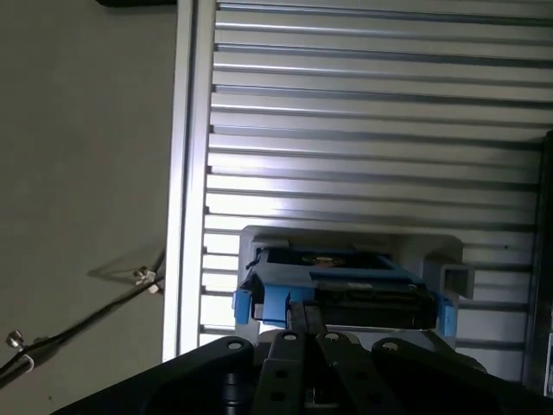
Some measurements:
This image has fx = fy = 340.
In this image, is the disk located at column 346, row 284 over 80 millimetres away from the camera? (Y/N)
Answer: Y.
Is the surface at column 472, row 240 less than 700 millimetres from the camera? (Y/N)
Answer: Y.
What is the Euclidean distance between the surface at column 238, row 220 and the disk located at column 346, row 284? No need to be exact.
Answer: Roughly 168 millimetres.
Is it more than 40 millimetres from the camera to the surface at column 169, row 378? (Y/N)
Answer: Y.
